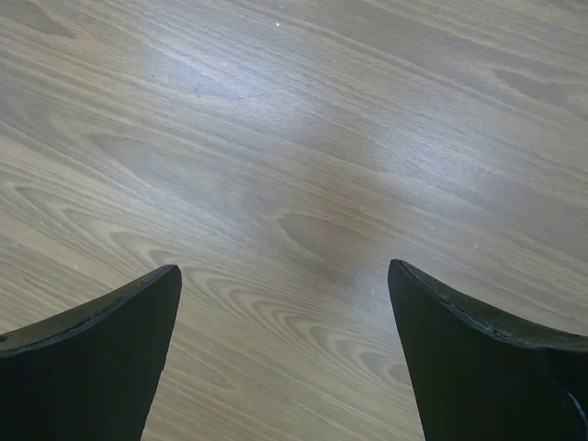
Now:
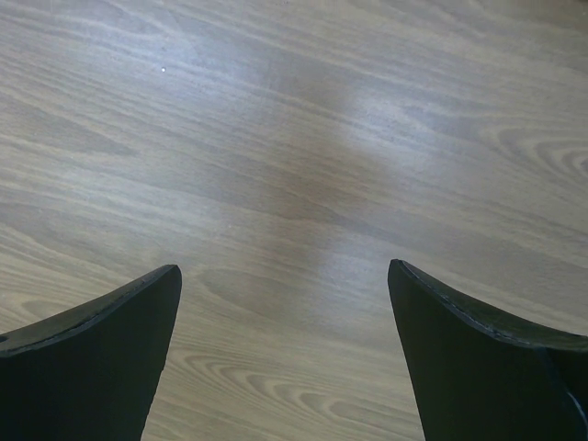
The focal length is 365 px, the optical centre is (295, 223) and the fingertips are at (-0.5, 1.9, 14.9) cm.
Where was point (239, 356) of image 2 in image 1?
[305, 306]
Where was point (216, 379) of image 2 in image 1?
[279, 328]
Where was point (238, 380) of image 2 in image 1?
[300, 331]
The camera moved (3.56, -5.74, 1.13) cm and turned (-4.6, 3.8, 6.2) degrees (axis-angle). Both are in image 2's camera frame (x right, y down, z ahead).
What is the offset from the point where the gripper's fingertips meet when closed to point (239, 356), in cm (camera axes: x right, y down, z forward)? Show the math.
Same point in image 1: (305, 306)
Lens distortion: small
Without the rotation = (305, 306) rotated by (4.6, -3.8, -6.2) degrees = (288, 275)
Parallax in y = 275 − 356 = -81 px
Pixels from centre = 275 − 223 = 52 px
Depth = (focal length × move down − pixels from centre × move ahead) / parallax = (365 × (-5.74) − 52 × 1.13) / (-81) = (-2095.1 − 58.76) / (-81) = -2153.86 / (-81) = 26.6 cm
Right of the camera ≈ -4.2 cm
Down from the camera ≈ 9.9 cm
From the fingertips = (right, down, depth) − fingertips = (-4.2, 9.9, 26.6) − (-0.5, 1.9, 14.9) = (-3.7, 8.0, 11.7) cm
Between the fingers? no
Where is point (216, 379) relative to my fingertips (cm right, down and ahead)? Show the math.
Same point in image 1: (279, 328)
Lens distortion: small
Without the rotation = (279, 328) rotated by (4.6, -3.8, -6.2) degrees = (265, 300)
Parallax in y = 300 − 379 = -79 px
Pixels from centre = 300 − 223 = 77 px
Depth = (focal length × move down − pixels from centre × move ahead) / parallax = (365 × (-5.74) − 77 × 1.13) / (-79) = (-2095.1 − 87.01) / (-79) = -2182.11 / (-79) = 27.6 cm
Right of the camera ≈ -6.1 cm
Down from the camera ≈ 12.0 cm
From the fingertips = (right, down, depth) − fingertips = (-6.1, 12.0, 27.6) − (-0.5, 1.9, 14.9) = (-5.6, 10.1, 12.7) cm
Between the fingers? no
